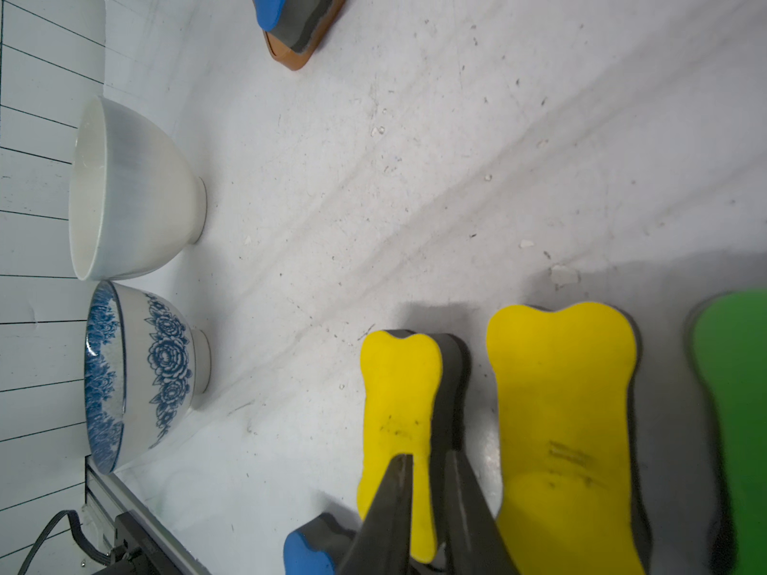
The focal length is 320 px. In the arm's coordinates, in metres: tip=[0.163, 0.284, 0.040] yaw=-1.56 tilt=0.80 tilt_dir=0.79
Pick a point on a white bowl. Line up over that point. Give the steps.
White bowl: at (138, 194)
Going straight down, the gripper lands at: (474, 441)
Error right in the picture ≈ -0.211 m
Error up in the picture ≈ 0.112 m
Picture right, in the arm's axes = (cos(yaw), sin(yaw)) = (cos(-1.56), sin(-1.56)) = (0.011, -1.000)
Picture up, in the arm's axes = (-sin(yaw), cos(yaw)) = (1.000, 0.011)
Move = error right × picture right + error up × picture up = -0.211 × (0.011, -1.000) + 0.112 × (1.000, 0.011) = (0.110, 0.212) m
New position = tip + move = (0.163, 0.284) + (0.110, 0.212) = (0.273, 0.496) m
Distance to move = √(0.110² + 0.212²) = 0.239 m
Lined up before moving (within 0.02 m)? 0.239 ≥ 0.02, so no
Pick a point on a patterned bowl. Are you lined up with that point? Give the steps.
Patterned bowl: at (147, 356)
Going straight down, the gripper lands at: (474, 441)
Error right in the picture ≈ -0.196 m
Error up in the picture ≈ 0.018 m
Picture right, in the arm's axes = (cos(yaw), sin(yaw)) = (cos(-1.56), sin(-1.56)) = (0.011, -1.000)
Picture up, in the arm's axes = (-sin(yaw), cos(yaw)) = (1.000, 0.011)
Move = error right × picture right + error up × picture up = -0.196 × (0.011, -1.000) + 0.018 × (1.000, 0.011) = (0.016, 0.196) m
New position = tip + move = (0.163, 0.284) + (0.016, 0.196) = (0.179, 0.480) m
Distance to move = √(0.016² + 0.196²) = 0.197 m
Lined up (within 0.02 m)? 0.197 ≥ 0.02, so no
